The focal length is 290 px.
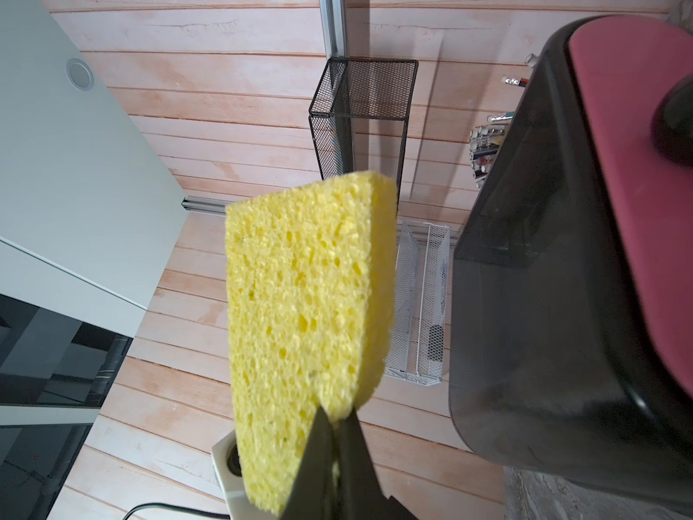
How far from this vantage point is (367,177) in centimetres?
8.9

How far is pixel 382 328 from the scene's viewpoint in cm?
8.8

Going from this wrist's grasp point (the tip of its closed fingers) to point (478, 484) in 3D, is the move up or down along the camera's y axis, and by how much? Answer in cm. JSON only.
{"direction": "down", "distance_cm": 37.5}

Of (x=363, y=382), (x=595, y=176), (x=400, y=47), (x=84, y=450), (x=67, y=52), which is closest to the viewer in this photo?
(x=363, y=382)

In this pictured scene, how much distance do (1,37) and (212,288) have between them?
613 millimetres

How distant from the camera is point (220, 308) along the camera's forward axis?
0.82 metres

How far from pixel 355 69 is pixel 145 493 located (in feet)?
3.06

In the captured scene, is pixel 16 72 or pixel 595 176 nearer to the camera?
pixel 595 176

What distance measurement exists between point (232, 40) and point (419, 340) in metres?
0.65

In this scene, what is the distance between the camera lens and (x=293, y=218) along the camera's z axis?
0.11 metres

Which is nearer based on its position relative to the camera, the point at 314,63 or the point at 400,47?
the point at 400,47

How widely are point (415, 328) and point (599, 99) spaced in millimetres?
570

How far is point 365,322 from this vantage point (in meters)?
0.09

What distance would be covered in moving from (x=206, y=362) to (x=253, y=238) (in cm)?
77.1

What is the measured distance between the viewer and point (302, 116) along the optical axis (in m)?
0.61

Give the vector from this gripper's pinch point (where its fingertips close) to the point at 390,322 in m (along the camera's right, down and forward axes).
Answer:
(0.016, -0.032, -0.006)

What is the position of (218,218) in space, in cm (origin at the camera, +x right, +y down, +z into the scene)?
(-43.0, -12.9, 95.1)

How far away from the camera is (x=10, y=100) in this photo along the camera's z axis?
50.5 cm

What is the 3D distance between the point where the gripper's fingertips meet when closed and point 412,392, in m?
0.65

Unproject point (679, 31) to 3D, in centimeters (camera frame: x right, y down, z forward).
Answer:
(15.5, -9.8, 13.9)

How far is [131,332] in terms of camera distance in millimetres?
815

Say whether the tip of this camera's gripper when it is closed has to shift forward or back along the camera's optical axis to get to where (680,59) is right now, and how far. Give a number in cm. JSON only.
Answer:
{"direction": "forward", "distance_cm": 3.2}

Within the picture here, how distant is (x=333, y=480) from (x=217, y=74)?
682mm

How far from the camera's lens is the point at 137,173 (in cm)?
77.2

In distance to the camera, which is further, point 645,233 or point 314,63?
point 314,63

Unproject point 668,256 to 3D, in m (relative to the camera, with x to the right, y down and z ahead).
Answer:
(0.093, -0.001, 0.087)

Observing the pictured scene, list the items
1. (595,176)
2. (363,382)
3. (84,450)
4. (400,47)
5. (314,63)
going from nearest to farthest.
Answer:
1. (363,382)
2. (595,176)
3. (400,47)
4. (314,63)
5. (84,450)
